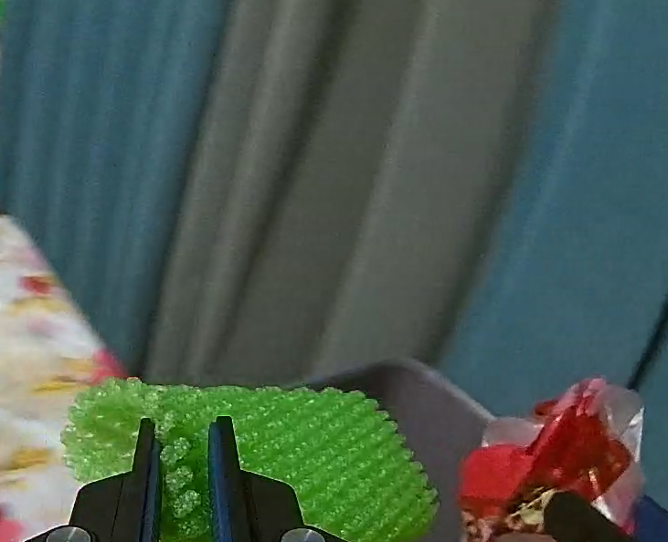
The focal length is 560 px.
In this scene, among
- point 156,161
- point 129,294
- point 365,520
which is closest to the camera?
point 365,520

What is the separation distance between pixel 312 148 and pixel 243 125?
69 mm

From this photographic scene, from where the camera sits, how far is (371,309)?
485 mm

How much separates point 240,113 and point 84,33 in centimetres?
43.2

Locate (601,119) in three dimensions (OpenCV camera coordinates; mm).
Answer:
(201, -108, 362)

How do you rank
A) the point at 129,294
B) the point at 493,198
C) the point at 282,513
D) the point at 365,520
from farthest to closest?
the point at 129,294 → the point at 493,198 → the point at 365,520 → the point at 282,513

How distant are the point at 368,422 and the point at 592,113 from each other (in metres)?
0.32

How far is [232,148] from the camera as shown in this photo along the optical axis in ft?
1.67

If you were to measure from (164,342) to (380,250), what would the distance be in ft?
0.95

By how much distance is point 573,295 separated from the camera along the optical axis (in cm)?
39.3

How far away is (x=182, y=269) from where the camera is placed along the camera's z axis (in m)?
0.58

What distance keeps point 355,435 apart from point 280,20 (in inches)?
14.98

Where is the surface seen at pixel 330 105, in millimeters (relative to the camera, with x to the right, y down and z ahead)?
(1, -142, 469)

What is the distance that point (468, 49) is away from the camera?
1.303 ft

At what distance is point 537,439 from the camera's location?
188 mm

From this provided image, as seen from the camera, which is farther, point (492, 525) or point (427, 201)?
point (427, 201)

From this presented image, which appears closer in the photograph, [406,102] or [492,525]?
[492,525]

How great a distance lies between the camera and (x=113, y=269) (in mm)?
664

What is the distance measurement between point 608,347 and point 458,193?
0.548ft

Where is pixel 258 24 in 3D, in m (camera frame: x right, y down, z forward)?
(-0.058, -0.225, 0.469)

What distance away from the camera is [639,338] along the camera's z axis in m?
0.36

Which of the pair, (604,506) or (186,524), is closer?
(186,524)

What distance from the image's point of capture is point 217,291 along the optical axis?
52.9 centimetres
